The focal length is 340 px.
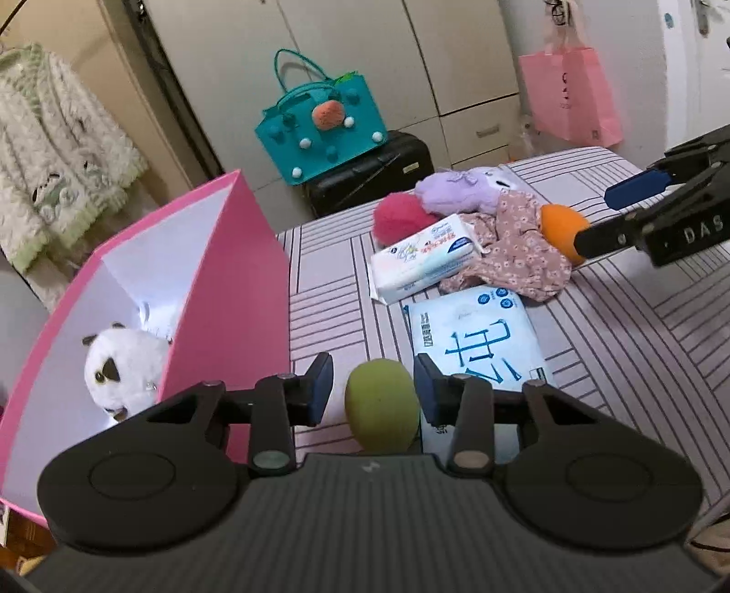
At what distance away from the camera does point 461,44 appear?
2.873ft

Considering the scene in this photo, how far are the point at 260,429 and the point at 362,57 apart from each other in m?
1.045

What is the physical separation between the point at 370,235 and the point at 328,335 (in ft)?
0.403

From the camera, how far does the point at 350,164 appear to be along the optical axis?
84.6 centimetres

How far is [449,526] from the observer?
4.0 cm

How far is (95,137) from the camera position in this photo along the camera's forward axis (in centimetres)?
69.9

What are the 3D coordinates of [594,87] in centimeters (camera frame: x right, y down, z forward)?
(54.4, -46.7, 58.3)

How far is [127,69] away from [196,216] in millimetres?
983

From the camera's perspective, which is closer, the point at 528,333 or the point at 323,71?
the point at 528,333

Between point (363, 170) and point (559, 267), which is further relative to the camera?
point (363, 170)

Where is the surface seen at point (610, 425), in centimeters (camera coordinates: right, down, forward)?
(5.6, 3.3, 5.9)

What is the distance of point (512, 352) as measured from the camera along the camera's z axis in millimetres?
170

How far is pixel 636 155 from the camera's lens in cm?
61.6

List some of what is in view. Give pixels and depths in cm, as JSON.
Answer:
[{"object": "white panda plush", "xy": [123, 365], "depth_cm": 21.2}, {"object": "green egg-shaped sponge", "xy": [381, 406], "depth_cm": 15.1}, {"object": "pink paper bag", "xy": [570, 91], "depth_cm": 67.7}, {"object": "striped table", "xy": [639, 347], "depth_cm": 15.7}, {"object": "pink box", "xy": [237, 292], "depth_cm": 19.4}, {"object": "blue wipes pack", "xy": [479, 342], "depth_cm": 18.5}]

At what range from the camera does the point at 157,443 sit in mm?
55

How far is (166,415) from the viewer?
0.241 feet

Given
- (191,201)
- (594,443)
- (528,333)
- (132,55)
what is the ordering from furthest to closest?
(132,55) > (191,201) > (528,333) > (594,443)

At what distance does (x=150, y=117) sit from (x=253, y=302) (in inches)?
41.84
